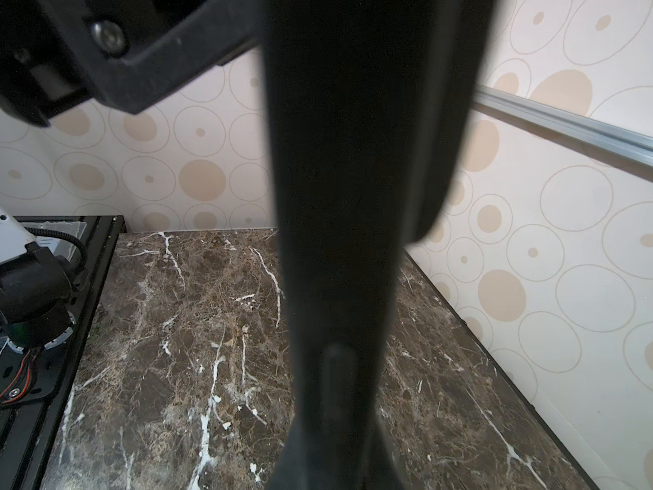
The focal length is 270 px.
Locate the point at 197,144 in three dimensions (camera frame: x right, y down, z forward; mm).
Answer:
(-294, -216, 638)

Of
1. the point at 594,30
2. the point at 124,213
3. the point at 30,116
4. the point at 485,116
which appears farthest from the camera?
the point at 124,213

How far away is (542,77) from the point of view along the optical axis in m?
0.488

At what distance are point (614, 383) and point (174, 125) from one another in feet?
3.020

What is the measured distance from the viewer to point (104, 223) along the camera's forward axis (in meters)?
0.637

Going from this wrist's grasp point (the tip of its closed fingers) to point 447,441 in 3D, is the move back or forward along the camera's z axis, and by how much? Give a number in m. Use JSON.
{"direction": "forward", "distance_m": 0.331}

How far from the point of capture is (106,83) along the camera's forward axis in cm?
7.7

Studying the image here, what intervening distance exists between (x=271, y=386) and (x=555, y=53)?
2.360 feet

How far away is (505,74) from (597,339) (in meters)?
0.495

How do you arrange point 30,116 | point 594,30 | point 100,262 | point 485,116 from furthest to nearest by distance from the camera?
point 485,116 → point 100,262 → point 594,30 → point 30,116

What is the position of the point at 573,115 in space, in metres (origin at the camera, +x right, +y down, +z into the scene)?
(0.396, -0.195, 0.424)

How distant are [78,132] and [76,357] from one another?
405mm

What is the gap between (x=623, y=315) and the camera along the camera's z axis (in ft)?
1.333

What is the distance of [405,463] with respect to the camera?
0.391m

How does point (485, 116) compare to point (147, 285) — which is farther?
point (485, 116)

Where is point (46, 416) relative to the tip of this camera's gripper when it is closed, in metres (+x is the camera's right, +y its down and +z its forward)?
(-0.354, 0.151, 0.265)

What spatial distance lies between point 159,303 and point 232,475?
0.984ft

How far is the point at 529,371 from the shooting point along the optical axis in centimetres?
53.7

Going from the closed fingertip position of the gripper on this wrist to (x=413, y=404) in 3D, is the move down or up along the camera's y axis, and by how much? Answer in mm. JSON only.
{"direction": "down", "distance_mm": 201}

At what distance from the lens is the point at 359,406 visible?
0.046m

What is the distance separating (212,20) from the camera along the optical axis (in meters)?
0.064

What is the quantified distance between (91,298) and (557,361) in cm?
84.1

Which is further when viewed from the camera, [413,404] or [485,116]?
[485,116]

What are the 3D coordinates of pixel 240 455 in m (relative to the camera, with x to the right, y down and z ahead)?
(-0.111, 0.256, 0.363)

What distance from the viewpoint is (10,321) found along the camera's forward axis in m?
0.338

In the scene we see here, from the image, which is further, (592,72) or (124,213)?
(124,213)

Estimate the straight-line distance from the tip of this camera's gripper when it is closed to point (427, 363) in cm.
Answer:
50.3
